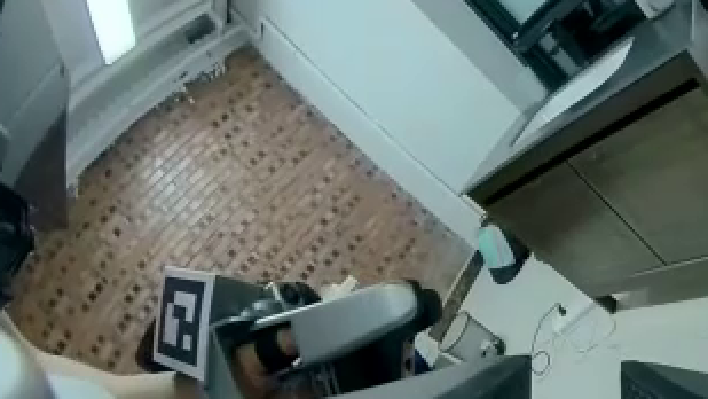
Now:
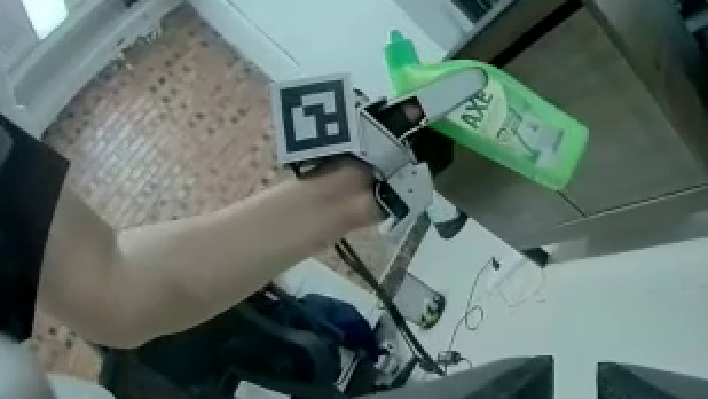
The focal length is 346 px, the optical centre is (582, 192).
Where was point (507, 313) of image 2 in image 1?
[576, 358]
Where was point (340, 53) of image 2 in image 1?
[408, 105]
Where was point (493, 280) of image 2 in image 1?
[560, 326]
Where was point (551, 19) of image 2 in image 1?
[669, 95]
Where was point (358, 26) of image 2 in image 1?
[430, 80]
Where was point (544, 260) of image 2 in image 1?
[614, 306]
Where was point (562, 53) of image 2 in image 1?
[671, 122]
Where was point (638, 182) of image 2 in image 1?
out of view
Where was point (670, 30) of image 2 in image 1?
out of view
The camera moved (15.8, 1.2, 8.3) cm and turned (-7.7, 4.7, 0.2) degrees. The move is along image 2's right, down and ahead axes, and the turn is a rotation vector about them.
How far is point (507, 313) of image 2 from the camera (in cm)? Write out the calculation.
Same point in image 1: (576, 358)
Lens distortion: too large to triangulate
Depth by eye: about 124.8 cm
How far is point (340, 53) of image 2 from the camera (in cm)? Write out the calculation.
Same point in image 1: (408, 105)
Lens distortion: too large to triangulate
Depth by eye: about 149.4 cm
